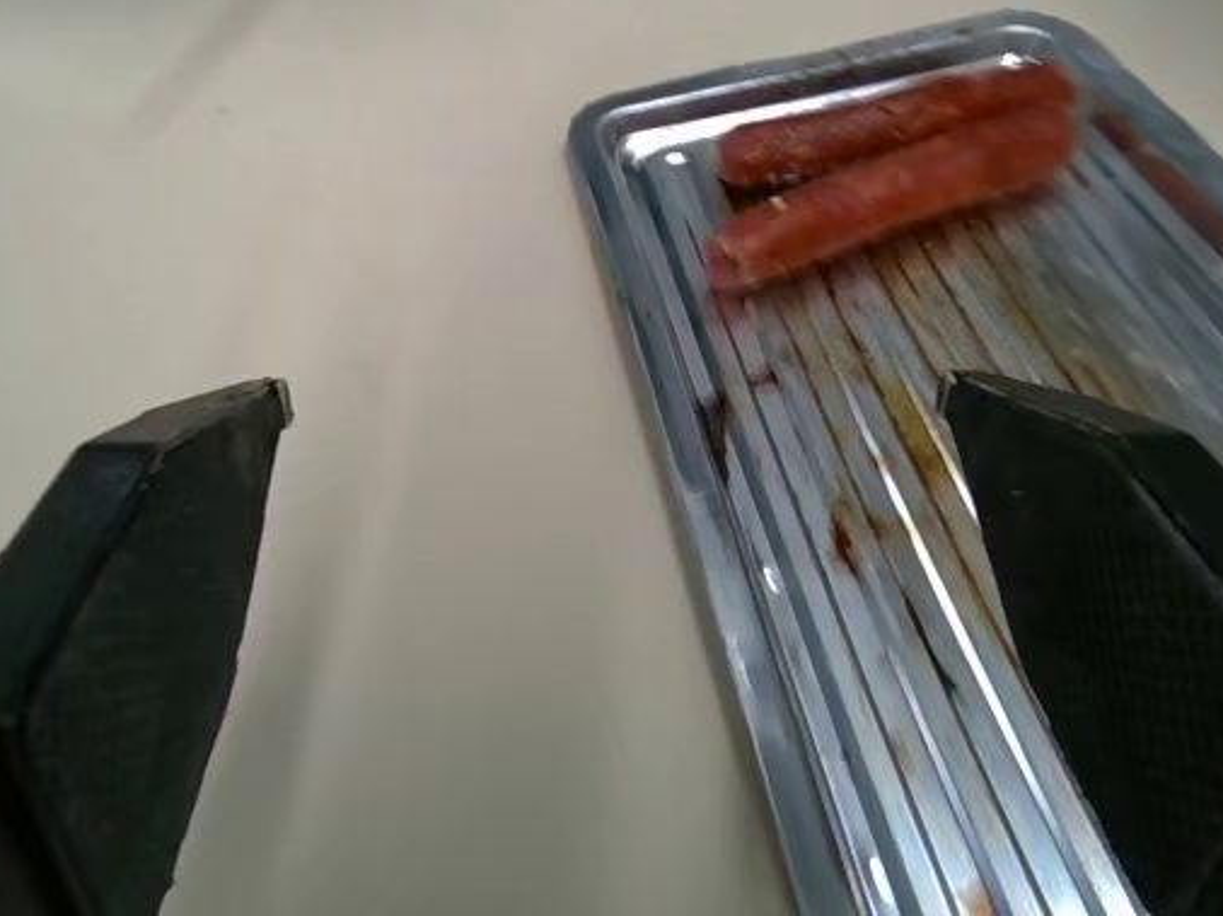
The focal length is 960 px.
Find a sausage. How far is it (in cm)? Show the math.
Position in the image: (1001, 155)
Endpoints: (876, 157), (902, 229)
Span in the image = √((902 - 876)² + (229 - 157)²) = 77 px
Real span ≈ 1.7 cm
Depth = focal length · real span / span in the image = 960 · 1.7 / 77 = 21.2 cm
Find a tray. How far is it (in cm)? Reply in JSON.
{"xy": [1146, 286], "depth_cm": 20.6}
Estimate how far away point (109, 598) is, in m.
0.06
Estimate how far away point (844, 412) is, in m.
0.19
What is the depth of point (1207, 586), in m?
0.06
